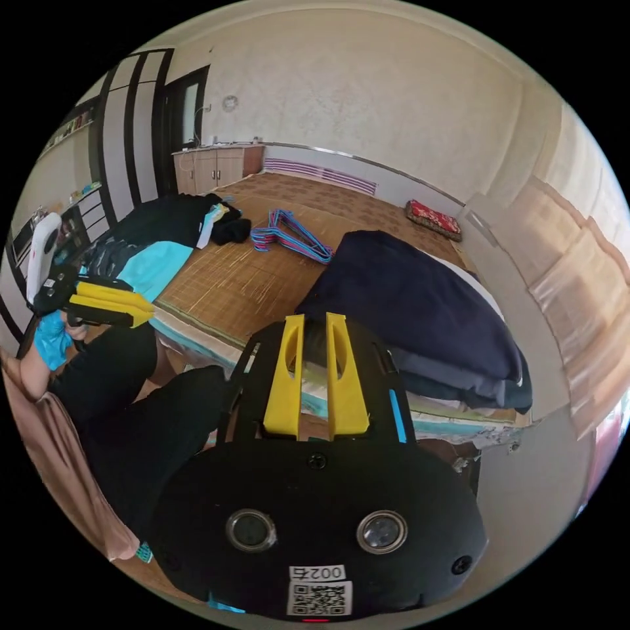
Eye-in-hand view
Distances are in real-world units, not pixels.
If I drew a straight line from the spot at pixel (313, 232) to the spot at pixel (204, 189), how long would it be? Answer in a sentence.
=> The Euclidean distance from the spot at pixel (313, 232) to the spot at pixel (204, 189) measures 81.1 in.
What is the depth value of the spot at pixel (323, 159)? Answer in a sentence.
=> The z-distance from the camera to the spot at pixel (323, 159) is 65.1 in.
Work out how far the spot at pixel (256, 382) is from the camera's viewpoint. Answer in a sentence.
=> In camera coordinates, the spot at pixel (256, 382) has a depth of 2.9 in.
